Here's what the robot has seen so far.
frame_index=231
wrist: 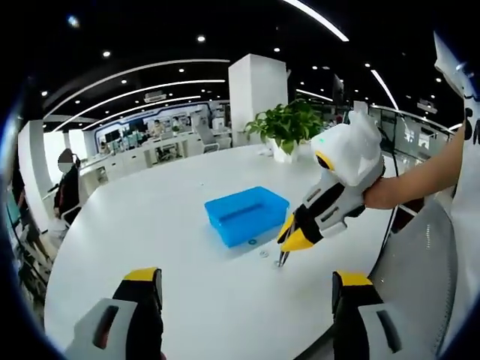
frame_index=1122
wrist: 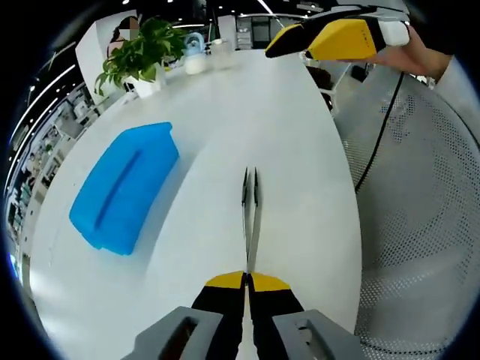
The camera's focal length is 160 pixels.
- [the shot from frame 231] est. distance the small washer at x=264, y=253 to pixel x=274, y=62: 350.7 centimeters.
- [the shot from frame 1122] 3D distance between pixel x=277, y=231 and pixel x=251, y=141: 12.9 centimeters.
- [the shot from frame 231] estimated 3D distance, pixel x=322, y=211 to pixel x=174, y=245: 30.9 centimeters.
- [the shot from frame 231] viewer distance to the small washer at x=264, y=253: 29.6 centimeters.
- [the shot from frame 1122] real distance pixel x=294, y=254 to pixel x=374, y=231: 10.2 centimeters.
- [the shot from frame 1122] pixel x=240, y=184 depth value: 17.4 centimeters.
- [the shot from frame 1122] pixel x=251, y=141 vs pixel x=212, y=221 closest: Pixel x=212, y=221.
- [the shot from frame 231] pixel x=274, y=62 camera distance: 236.4 centimeters.
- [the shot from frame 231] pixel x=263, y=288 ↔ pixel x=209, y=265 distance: 11.1 centimeters.
